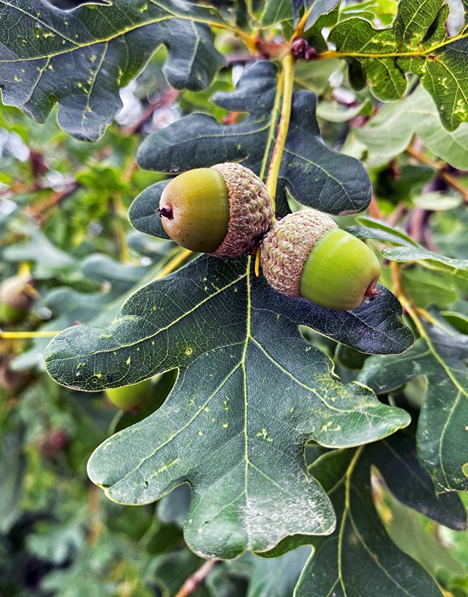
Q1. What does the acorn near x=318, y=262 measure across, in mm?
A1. Roughly 16 millimetres.

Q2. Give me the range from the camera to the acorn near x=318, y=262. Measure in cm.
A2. That's 13 centimetres.

